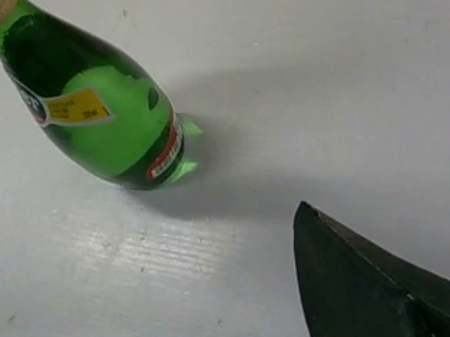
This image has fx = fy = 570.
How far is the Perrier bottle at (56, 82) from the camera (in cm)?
29.1
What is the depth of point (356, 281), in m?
0.10
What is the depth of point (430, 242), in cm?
30.1
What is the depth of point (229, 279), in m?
0.34
